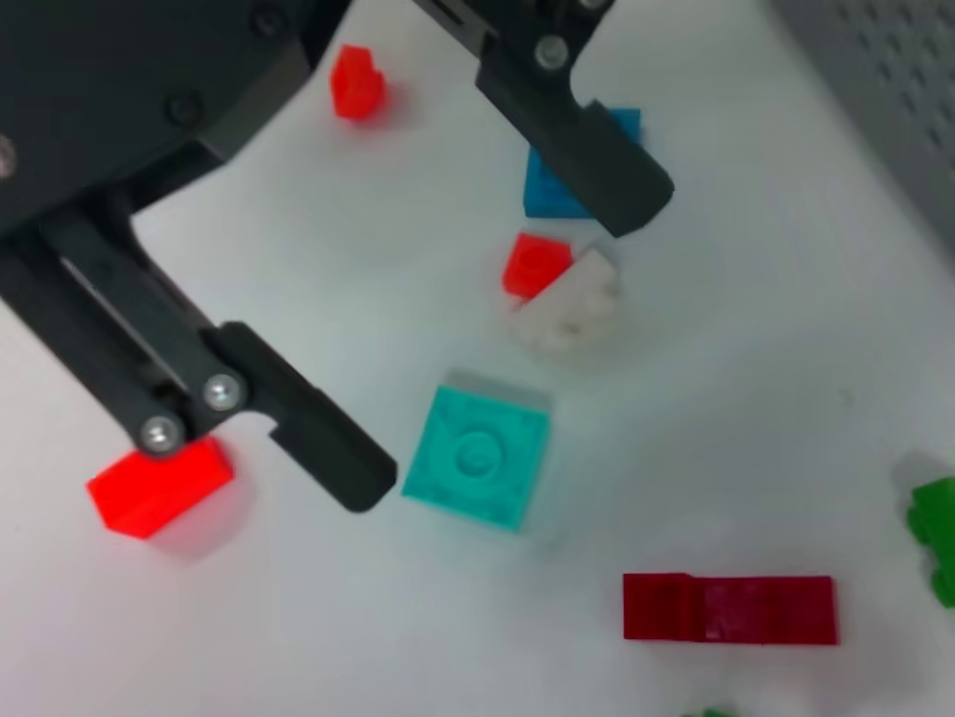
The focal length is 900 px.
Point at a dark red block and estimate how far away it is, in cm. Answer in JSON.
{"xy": [684, 608], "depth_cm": 21.5}
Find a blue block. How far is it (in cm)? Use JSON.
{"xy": [479, 456], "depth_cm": 23.7}
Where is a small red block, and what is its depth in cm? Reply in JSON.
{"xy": [143, 492], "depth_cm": 24.3}
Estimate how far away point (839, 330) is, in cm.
24.2
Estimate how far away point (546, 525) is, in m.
0.238
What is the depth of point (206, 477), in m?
0.250
